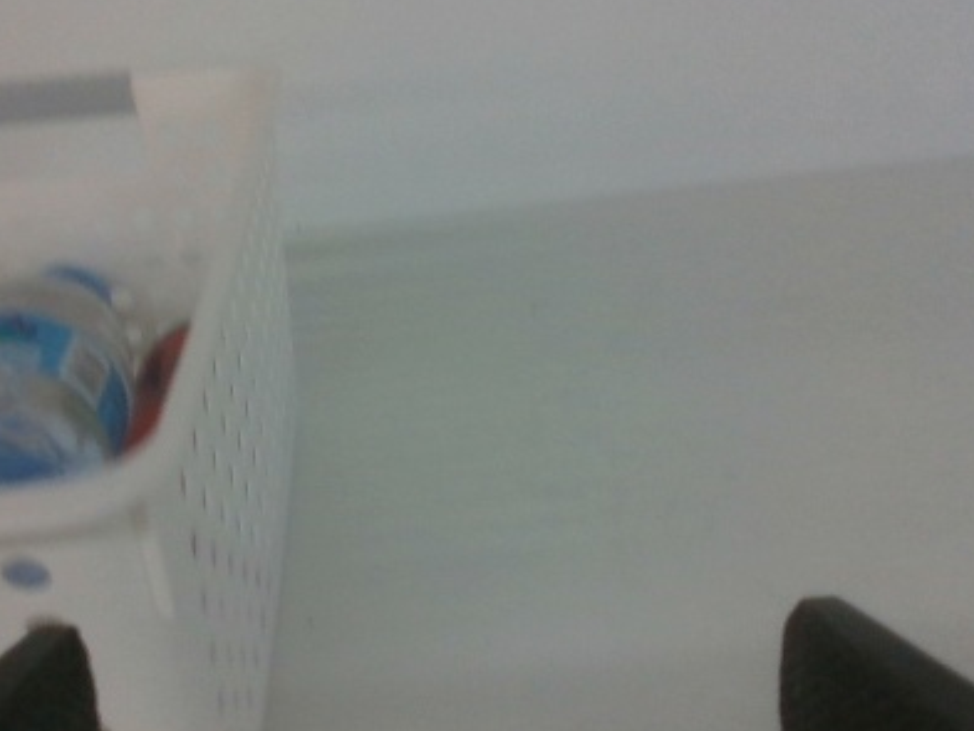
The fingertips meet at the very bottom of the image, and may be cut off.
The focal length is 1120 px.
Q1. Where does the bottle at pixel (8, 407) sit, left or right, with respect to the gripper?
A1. Left

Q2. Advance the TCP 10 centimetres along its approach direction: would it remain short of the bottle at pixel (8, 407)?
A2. Yes

